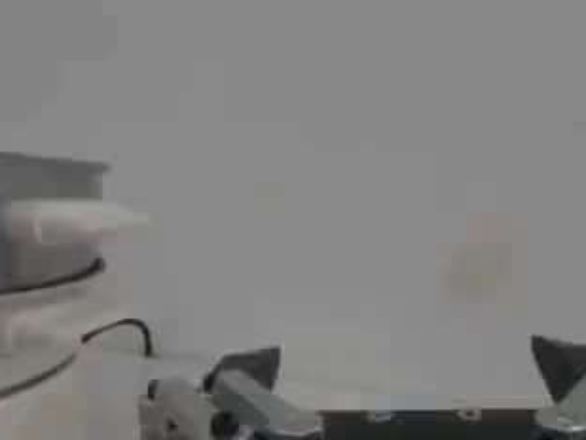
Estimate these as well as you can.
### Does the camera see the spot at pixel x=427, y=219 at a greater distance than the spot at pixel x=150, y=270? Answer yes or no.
no

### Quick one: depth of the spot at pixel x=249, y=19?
about 67.0 cm

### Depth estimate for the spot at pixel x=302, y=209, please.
about 66.7 cm

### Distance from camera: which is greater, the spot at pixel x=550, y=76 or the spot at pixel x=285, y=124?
the spot at pixel x=285, y=124

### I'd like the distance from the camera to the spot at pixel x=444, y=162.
about 61.4 cm

